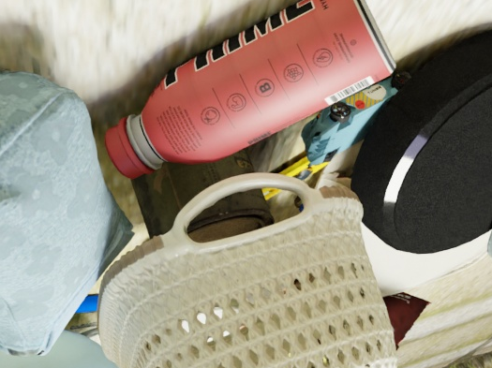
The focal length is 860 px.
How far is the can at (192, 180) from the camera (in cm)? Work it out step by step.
Endpoints: (143, 219), (262, 191)
True size ≈ 8.9 cm
Size in pixels = √((262 − 143)² + (219 − 191)²) = 122 px
Depth = focal length × true size ÷ size in pixels = 860 × 8.9 ÷ 122 = 62.7 cm
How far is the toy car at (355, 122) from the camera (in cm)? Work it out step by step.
Endpoints: (304, 145), (409, 77)
True size ≈ 9.4 cm
Size in pixels = √((409 − 304)² + (145 − 77)²) = 125 px
Depth = focal length × true size ÷ size in pixels = 860 × 9.4 ÷ 125 = 64.7 cm
